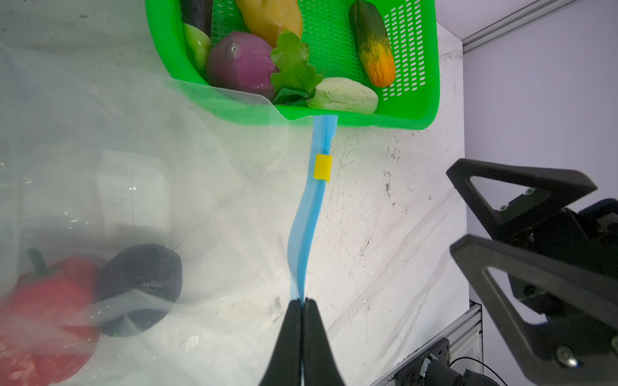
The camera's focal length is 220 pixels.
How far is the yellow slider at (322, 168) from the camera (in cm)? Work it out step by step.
True size ~ 1.1 cm
Opposite edges: (321, 179), (324, 155)
Size in the image = sqrt((324 - 321)**2 + (179 - 155)**2) = 24 px
Distance from the camera = focal length * true size / size in the image = 220 * 1.1 / 24 = 10.1 cm
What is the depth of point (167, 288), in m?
0.22
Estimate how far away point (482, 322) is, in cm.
65.1
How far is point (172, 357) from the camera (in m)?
0.22
